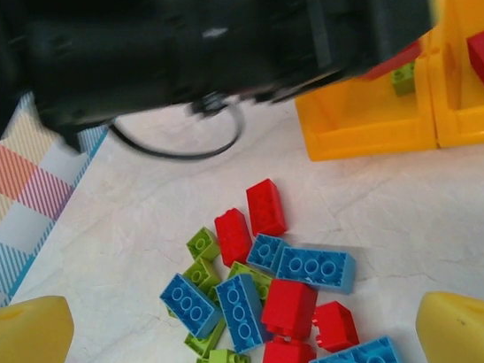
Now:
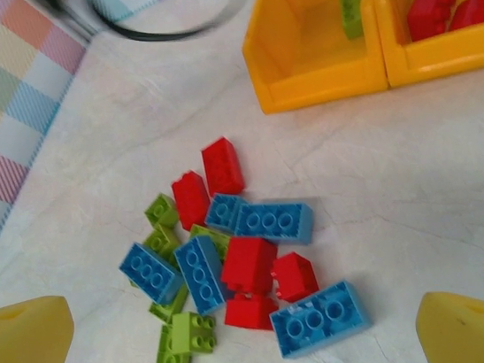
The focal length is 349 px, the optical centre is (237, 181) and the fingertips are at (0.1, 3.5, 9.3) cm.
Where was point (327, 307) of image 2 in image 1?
[368, 362]
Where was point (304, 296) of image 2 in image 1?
[346, 347]
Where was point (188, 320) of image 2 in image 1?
[225, 358]
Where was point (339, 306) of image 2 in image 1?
[381, 362]
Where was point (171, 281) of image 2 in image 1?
[210, 315]
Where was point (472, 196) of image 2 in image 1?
out of view
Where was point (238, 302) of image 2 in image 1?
[277, 345]
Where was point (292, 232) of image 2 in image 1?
[335, 280]
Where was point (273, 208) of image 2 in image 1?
[316, 254]
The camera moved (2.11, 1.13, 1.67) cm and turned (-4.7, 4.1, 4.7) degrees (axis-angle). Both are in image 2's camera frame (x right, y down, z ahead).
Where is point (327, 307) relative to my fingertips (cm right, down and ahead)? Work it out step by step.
Match in image 1: (368, 362)
Lens distortion: small, but the parallax is too slight for a reliable depth
Depth ≈ 24.0 cm
Right of the camera = (x - centre x) * depth / focal length = (327 - 237) * 24.0 / 349 = 6.2 cm
Down from the camera = (y - centre y) * depth / focal length = (307 - 181) * 24.0 / 349 = 8.7 cm
Offset = (right, down, depth) - fingertips = (6.2, 8.7, 24.0) - (0.1, 3.5, 9.3) = (6.1, 5.2, 14.7) cm
Between the fingers? no
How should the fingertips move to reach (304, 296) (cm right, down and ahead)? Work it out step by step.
Match in image 1: (346, 347)
Lens distortion: small
Without the rotation = (346, 347) rotated by (4.7, -4.1, -4.7) degrees = (327, 302)
Disparity in x = 327 - 304 = 23 px
Pixels from centre = 327 - 237 = 90 px
Depth = (focal length * move right - pixels from centre * move ahead) / disparity = (349 * 2.11 - 90 * 1.67) / 23 = (736.39 - 150.3) / 23 = 586.09 / 23 = 25.5 cm
Right of the camera = (x - centre x) * depth / focal length = (304 - 237) * 25.5 / 349 = 4.9 cm
Down from the camera = (y - centre y) * depth / focal length = (296 - 181) * 25.5 / 349 = 8.4 cm
Offset = (right, down, depth) - fingertips = (4.9, 8.4, 25.5) - (0.1, 3.5, 9.3) = (4.8, 4.9, 16.2) cm
Between the fingers? no
